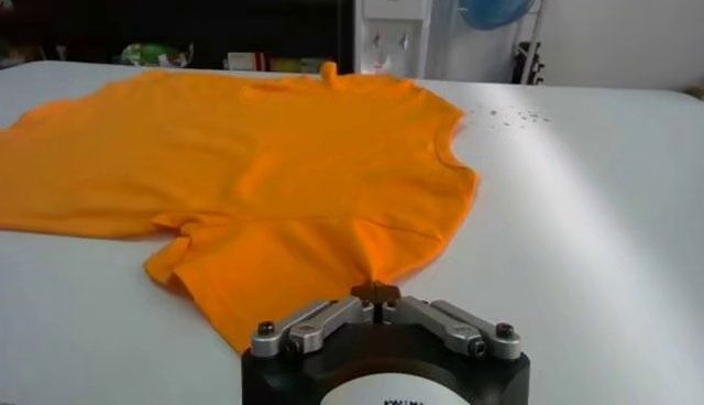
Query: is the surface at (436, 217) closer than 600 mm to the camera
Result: Yep
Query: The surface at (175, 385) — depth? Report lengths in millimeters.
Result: Approximately 181 mm
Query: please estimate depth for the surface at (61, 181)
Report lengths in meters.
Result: Approximately 0.340 m
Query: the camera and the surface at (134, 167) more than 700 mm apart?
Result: Nope
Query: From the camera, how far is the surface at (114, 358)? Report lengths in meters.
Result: Approximately 0.193 m
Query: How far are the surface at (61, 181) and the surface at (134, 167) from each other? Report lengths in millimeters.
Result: Approximately 63 mm
